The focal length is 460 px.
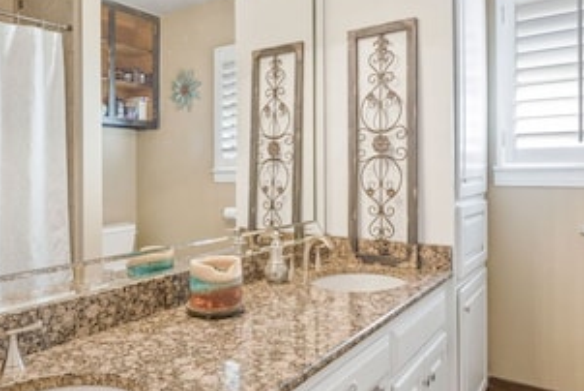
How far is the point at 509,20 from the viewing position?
229 cm

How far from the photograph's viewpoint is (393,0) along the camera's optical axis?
195 cm

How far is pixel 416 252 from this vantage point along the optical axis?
1.96 metres

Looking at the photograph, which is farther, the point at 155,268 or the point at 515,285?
the point at 515,285

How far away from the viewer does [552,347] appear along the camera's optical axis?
2308 mm

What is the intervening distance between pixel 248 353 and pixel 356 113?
1.29 m

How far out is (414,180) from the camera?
195 centimetres

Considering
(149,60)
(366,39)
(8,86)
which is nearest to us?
(8,86)

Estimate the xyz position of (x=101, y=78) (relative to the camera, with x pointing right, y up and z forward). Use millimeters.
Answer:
(-519, 320, 1199)

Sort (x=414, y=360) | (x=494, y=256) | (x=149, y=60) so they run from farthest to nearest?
1. (x=494, y=256)
2. (x=414, y=360)
3. (x=149, y=60)

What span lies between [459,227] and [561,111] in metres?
0.81

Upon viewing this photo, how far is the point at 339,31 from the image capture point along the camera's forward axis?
209 cm

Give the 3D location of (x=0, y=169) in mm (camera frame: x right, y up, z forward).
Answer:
(-665, 63, 1006)

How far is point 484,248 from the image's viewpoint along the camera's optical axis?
2.30m

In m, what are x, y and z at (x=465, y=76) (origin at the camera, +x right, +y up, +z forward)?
(0.71, 0.51, 1.95)

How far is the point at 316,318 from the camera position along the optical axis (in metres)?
1.33

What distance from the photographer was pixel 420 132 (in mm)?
1938

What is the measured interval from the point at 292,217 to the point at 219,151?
553 mm

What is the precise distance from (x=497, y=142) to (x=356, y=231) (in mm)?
888

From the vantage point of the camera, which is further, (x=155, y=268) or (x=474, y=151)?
(x=474, y=151)

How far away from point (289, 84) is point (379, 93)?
398 millimetres

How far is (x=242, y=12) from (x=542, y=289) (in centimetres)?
188

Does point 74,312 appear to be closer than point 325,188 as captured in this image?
Yes
